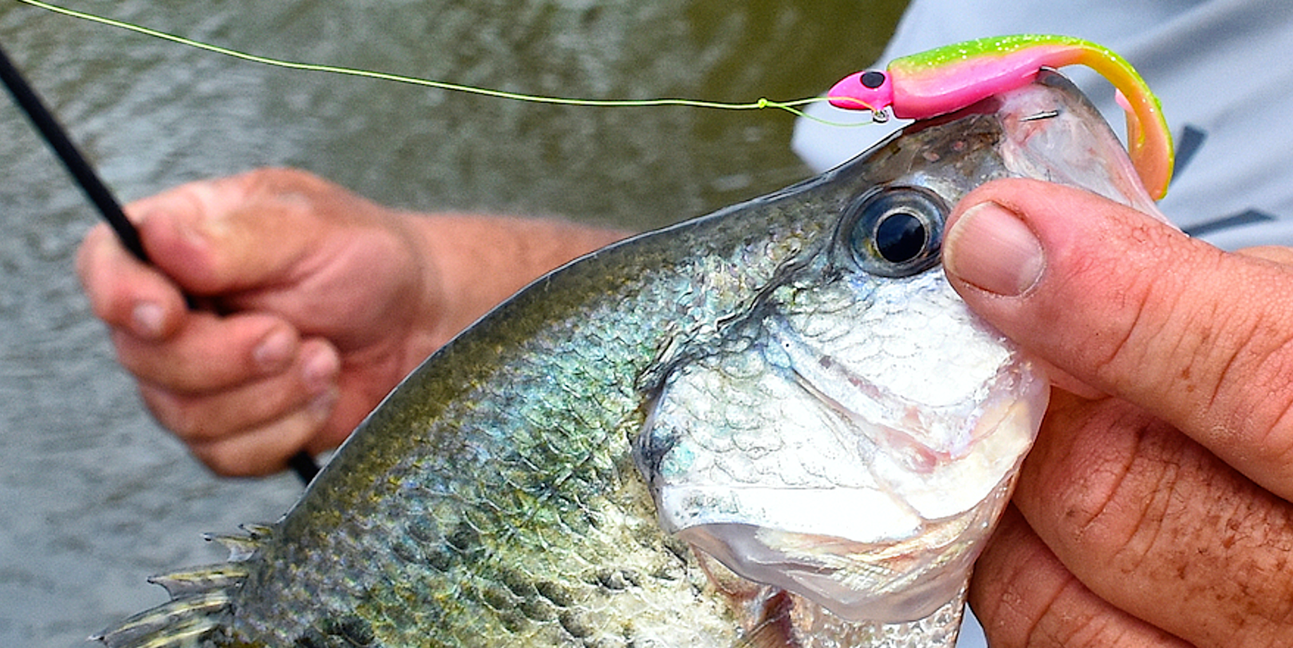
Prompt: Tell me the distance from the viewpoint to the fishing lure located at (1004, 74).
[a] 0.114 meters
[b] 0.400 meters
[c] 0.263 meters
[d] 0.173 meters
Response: c

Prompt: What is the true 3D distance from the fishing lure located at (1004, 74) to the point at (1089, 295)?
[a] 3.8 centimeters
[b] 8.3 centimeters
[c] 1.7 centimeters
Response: a

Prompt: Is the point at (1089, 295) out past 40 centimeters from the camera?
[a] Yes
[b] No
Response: b

